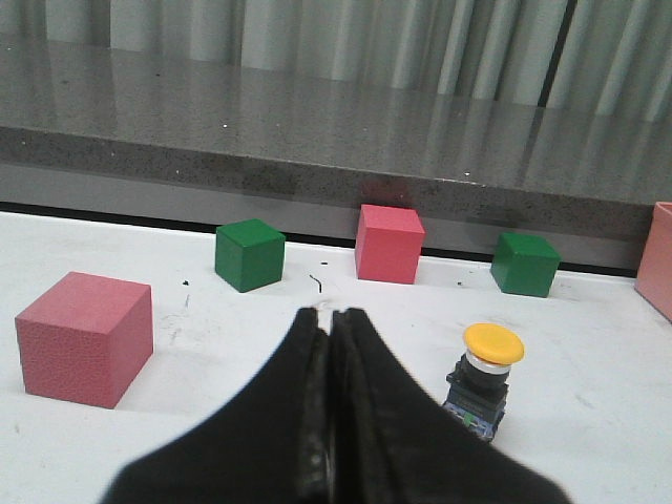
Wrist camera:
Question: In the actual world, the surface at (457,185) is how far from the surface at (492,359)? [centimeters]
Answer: 28.0 cm

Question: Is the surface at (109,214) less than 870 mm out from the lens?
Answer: yes

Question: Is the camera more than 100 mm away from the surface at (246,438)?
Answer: no

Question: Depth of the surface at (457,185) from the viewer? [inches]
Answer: 22.1 in

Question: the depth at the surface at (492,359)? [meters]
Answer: 0.314 m

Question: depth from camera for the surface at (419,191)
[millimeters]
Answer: 564 mm

